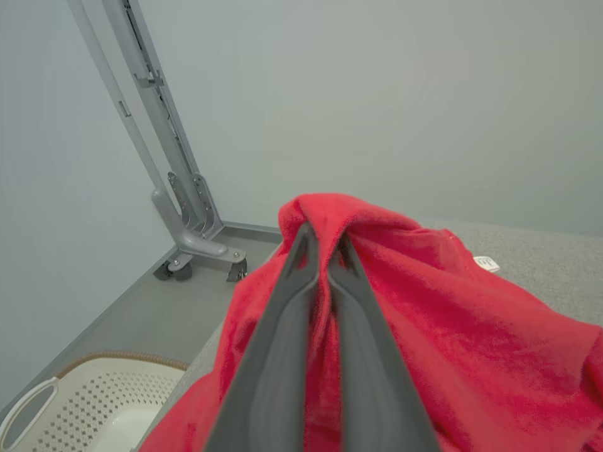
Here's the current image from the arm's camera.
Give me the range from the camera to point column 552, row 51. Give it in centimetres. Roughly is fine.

41 centimetres.

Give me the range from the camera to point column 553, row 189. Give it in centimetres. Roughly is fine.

52 centimetres.

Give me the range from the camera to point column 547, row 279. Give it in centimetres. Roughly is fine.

26 centimetres.

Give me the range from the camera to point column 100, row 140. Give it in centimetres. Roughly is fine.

61 centimetres.

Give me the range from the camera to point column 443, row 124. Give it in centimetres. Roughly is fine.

54 centimetres.

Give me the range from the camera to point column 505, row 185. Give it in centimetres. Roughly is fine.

56 centimetres.

